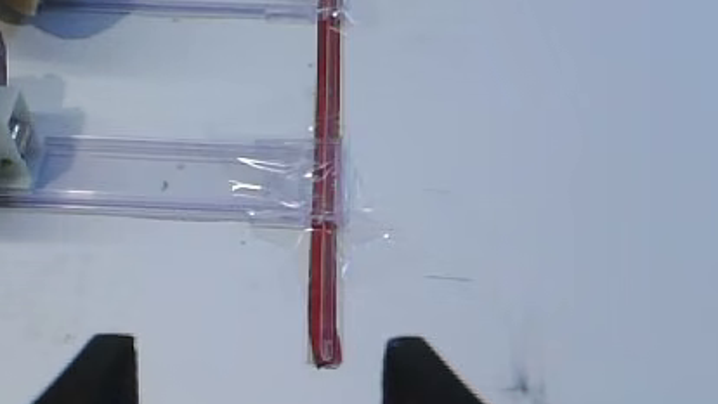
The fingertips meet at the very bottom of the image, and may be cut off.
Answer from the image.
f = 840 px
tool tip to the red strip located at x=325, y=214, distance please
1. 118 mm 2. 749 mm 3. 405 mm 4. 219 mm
4
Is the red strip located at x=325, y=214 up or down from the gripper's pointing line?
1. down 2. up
1
